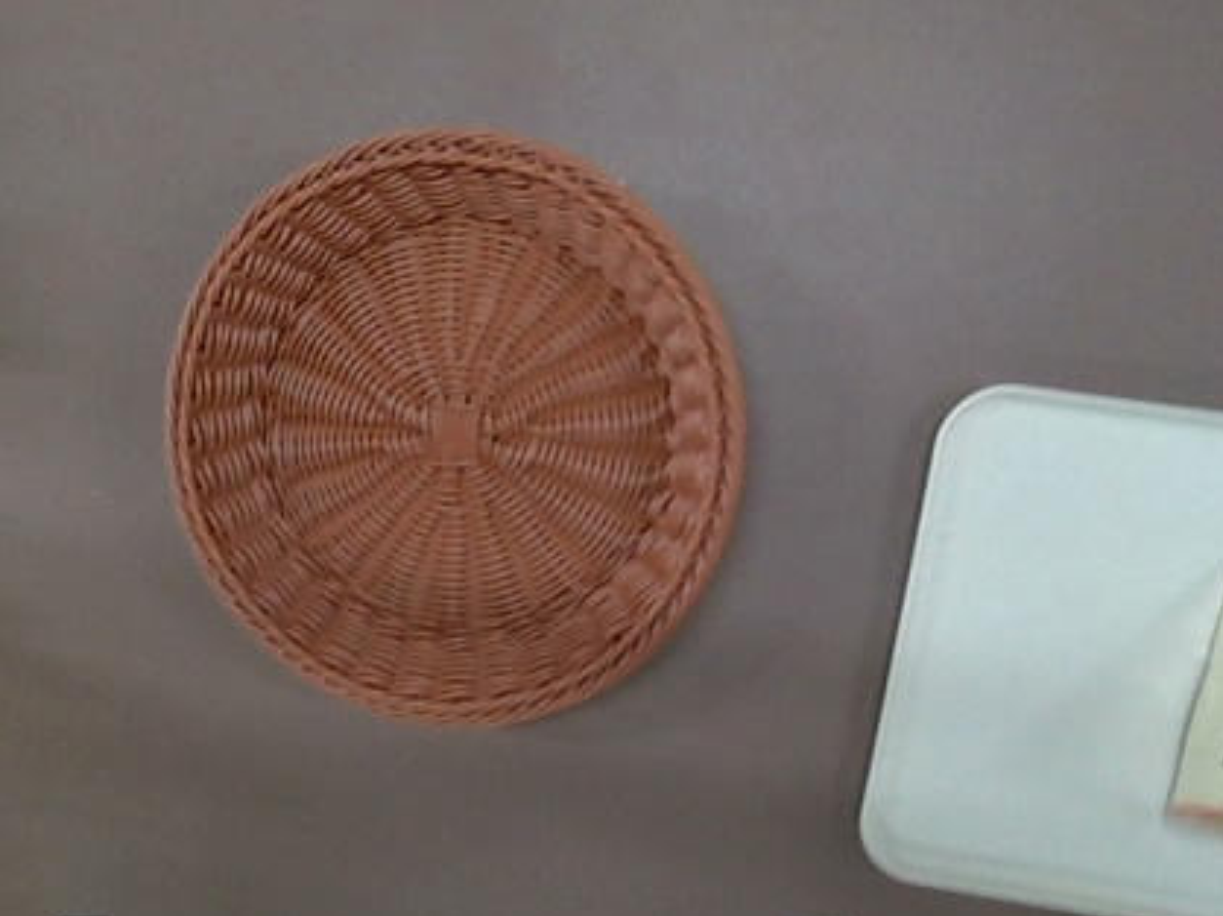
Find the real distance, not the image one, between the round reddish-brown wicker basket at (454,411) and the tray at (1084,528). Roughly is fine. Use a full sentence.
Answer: The real-world distance between the round reddish-brown wicker basket at (454,411) and the tray at (1084,528) is approximately 326 millimetres.
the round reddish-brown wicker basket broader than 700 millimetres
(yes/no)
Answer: No
